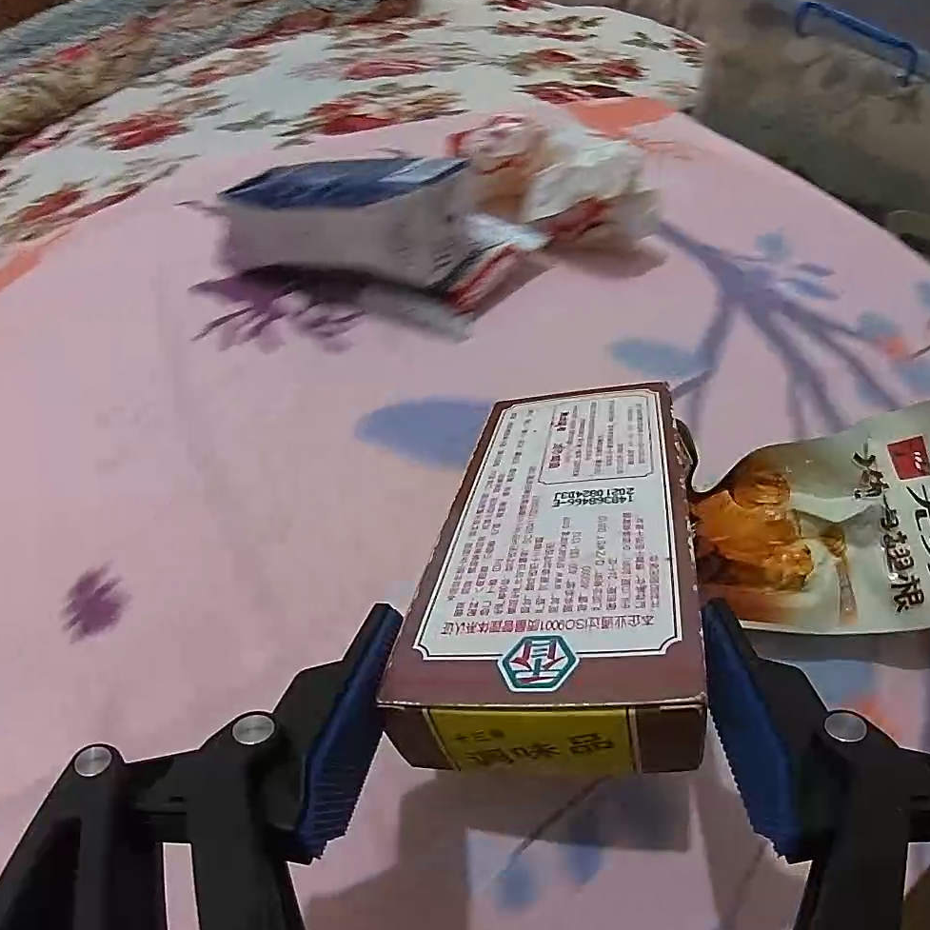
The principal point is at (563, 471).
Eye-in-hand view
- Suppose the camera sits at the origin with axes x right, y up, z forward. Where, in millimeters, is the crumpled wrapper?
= [8, 145, 266]
